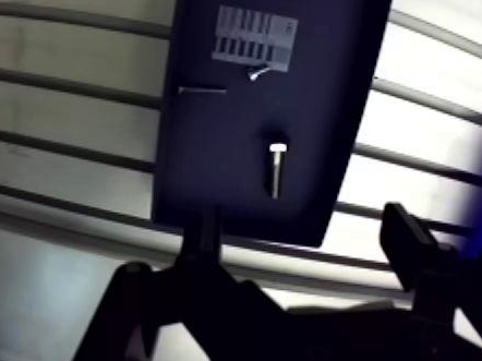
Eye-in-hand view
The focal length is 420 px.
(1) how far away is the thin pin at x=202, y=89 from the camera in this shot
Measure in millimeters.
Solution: Approximately 268 mm.
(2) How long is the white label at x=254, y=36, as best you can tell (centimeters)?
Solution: Approximately 5.0 cm.
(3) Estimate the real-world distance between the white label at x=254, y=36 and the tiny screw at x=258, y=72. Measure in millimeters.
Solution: Approximately 24 mm.
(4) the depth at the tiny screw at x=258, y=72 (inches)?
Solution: Approximately 10.3 in.
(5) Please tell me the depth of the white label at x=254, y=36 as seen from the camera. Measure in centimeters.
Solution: Approximately 25.7 cm.
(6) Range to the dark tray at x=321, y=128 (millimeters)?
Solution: Approximately 285 mm.
